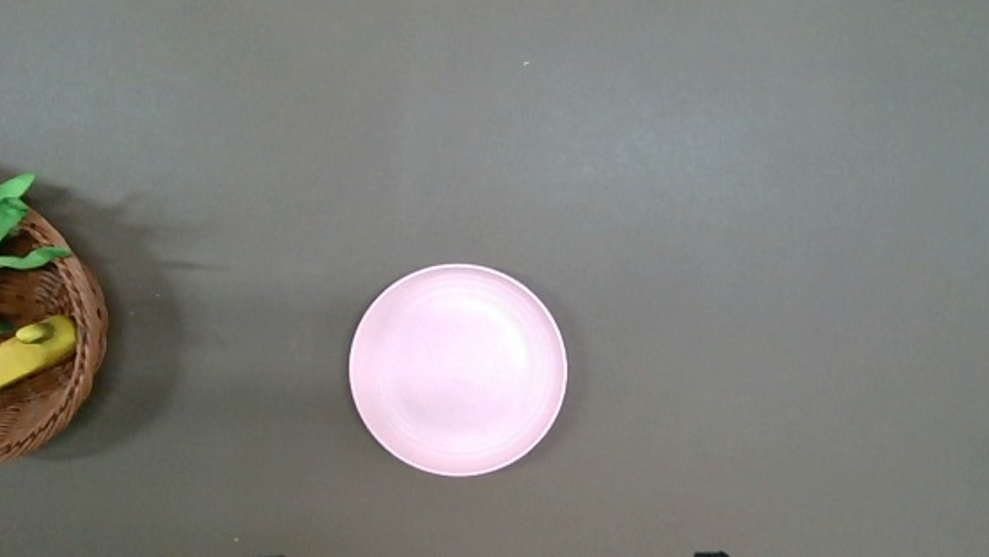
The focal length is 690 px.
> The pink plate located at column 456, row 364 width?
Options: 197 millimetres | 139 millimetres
197 millimetres
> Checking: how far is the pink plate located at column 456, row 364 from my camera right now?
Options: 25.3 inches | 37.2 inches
25.3 inches
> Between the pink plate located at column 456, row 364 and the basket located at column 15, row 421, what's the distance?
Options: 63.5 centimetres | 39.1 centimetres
39.1 centimetres
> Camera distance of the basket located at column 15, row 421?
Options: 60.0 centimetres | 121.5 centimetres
60.0 centimetres
